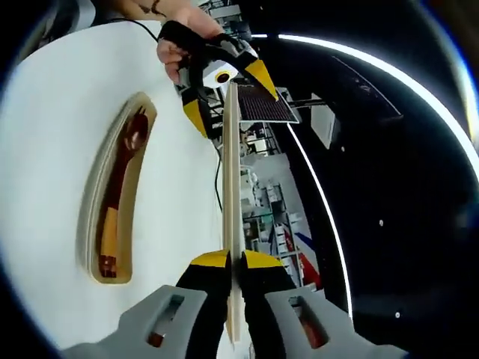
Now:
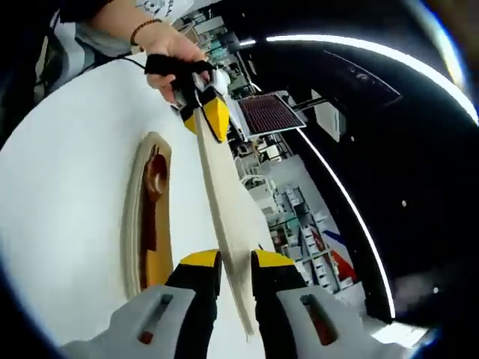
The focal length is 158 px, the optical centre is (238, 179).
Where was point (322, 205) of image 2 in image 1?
[299, 207]
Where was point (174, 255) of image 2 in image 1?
[137, 221]
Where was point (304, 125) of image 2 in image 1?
[298, 122]
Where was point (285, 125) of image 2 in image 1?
[278, 117]
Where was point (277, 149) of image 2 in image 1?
[265, 144]
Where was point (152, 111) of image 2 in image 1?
[147, 74]
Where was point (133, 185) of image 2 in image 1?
[109, 140]
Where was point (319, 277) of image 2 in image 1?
hidden
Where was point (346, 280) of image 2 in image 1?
[309, 285]
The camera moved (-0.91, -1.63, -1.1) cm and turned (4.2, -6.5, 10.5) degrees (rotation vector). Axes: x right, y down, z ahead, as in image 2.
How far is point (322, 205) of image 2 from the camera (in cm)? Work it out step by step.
Match in image 1: (299, 207)
Lens distortion: too large to triangulate
Estimated depth ≈ 477.5 cm
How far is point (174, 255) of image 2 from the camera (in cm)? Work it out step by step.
Match in image 1: (137, 221)
Lens distortion: too large to triangulate
Estimated depth ≈ 18.0 cm
